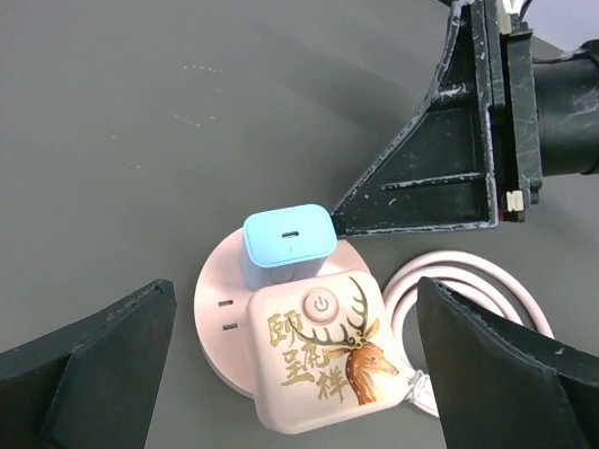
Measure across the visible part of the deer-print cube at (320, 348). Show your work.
Real size ~ 5.4 cm
Edges: (305, 279), (337, 421)
Size in the image = sqrt((337 - 305)**2 + (421 - 279)**2) = 146 px
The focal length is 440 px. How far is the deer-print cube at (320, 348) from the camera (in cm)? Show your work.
Depth = focal length * real size / size in the image = 440 * 5.4 / 146 = 16.3 cm
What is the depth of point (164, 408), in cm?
23.2
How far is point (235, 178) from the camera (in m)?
0.291
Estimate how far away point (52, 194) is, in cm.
26.8
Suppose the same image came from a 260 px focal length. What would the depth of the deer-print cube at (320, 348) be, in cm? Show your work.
Depth = focal length * real size / size in the image = 260 * 5.4 / 146 = 9.6 cm
